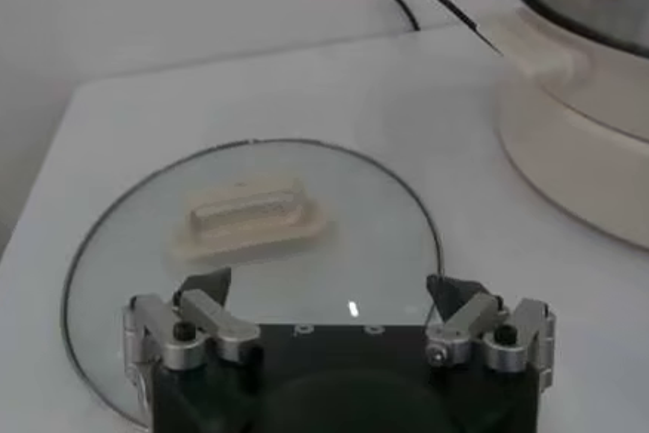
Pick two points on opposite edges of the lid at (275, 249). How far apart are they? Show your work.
Physical span: about 28.1 cm
Edges: (62, 322), (420, 201)
Span in pixels = sqrt((420 - 62)^2 + (322 - 201)^2) = 378 px
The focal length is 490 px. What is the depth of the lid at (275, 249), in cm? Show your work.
Distance from the camera = focal length * physical span / span in pixels = 490 * 28.1 / 378 = 36.4 cm
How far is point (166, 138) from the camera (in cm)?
50.5
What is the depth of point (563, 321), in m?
0.311
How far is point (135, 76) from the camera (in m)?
0.624
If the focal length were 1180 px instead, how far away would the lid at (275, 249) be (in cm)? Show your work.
Distance from the camera = focal length * physical span / span in pixels = 1180 * 28.1 / 378 = 87.7 cm
